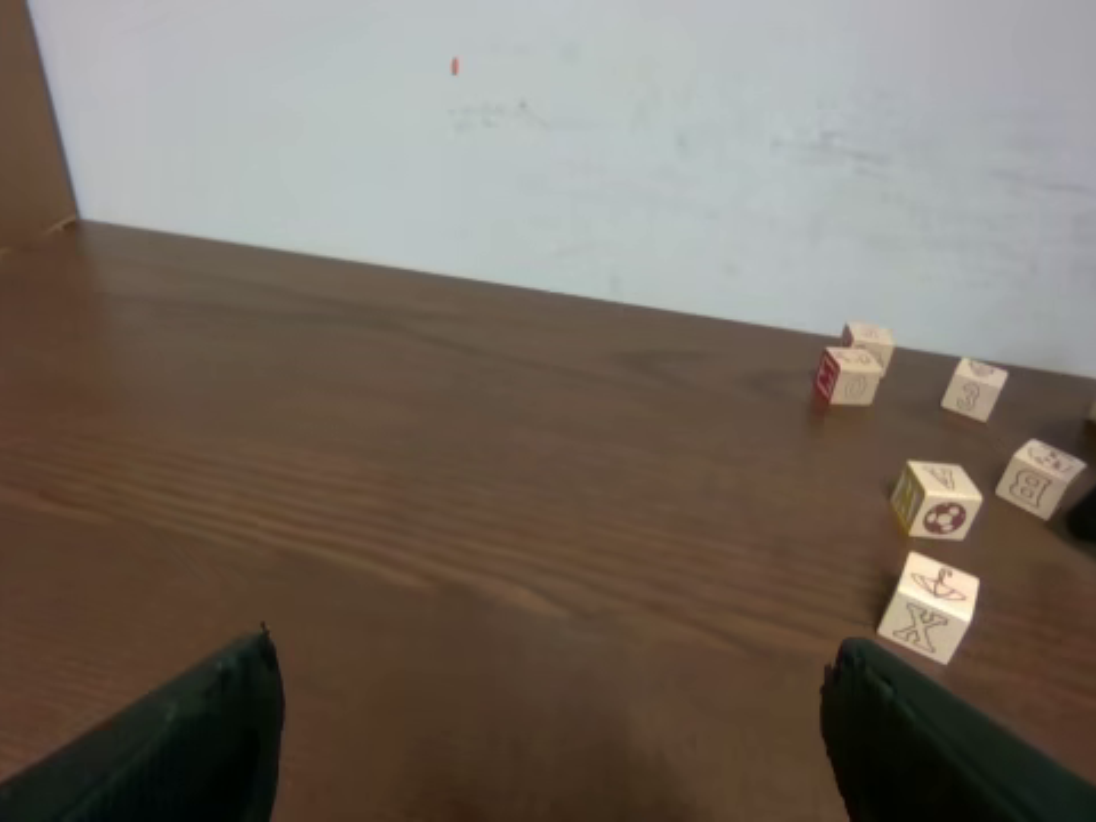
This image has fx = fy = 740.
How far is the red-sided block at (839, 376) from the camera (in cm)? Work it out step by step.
Real size ≈ 4.2 cm
Endpoints: (816, 376), (882, 376)
Apparent size = 882 - 816 = 66 px
Distance = focal length * real size / apparent size = 740 * 4.2 / 66 = 47.1 cm
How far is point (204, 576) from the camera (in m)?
0.324
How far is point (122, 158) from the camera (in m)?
0.633
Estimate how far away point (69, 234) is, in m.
0.648
